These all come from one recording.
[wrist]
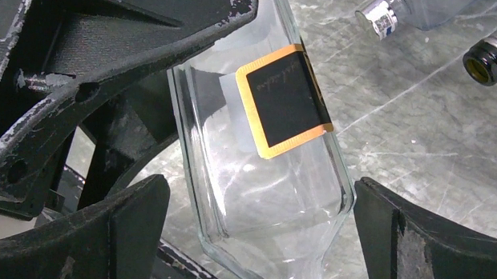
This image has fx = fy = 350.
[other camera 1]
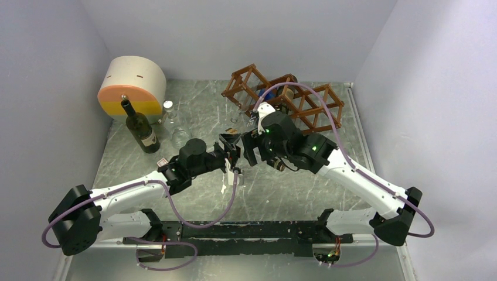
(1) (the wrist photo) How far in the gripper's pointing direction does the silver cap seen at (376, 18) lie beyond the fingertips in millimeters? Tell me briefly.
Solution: Around 183mm to go.
